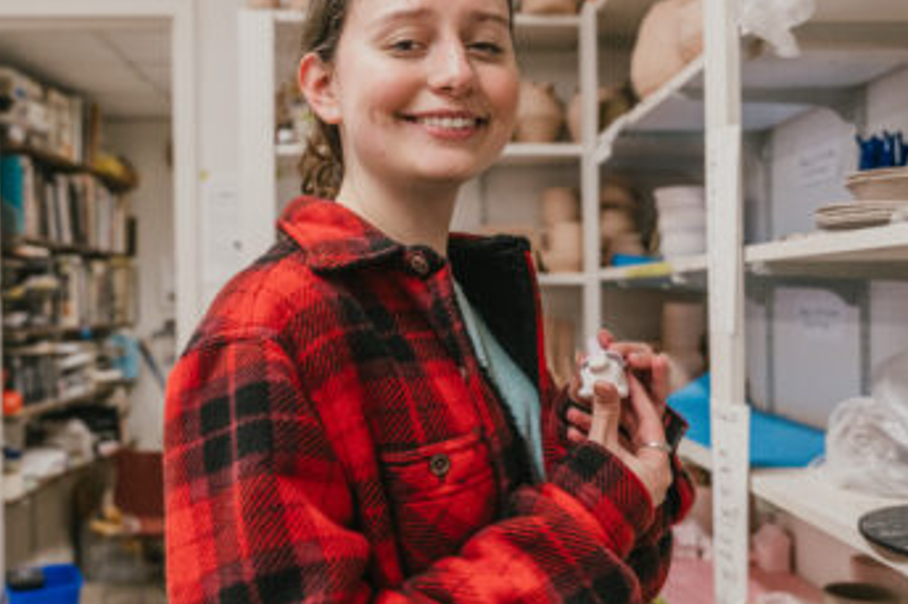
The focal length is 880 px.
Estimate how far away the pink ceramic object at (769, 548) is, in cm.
199.9
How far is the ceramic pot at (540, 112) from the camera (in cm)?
245.7
